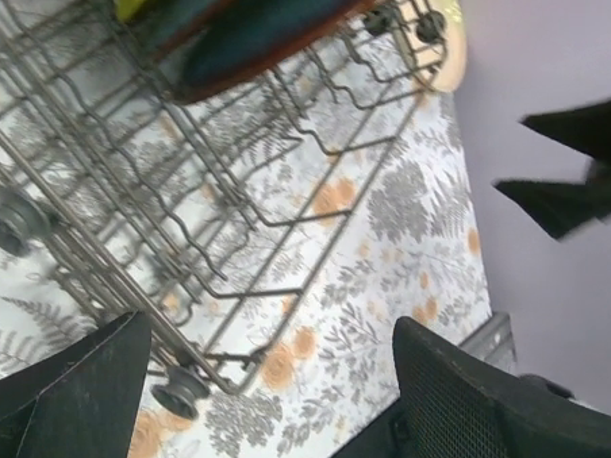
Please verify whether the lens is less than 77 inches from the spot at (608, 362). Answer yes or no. Yes
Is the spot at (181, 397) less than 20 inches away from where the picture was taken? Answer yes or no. Yes
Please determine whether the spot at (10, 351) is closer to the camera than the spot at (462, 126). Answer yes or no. Yes
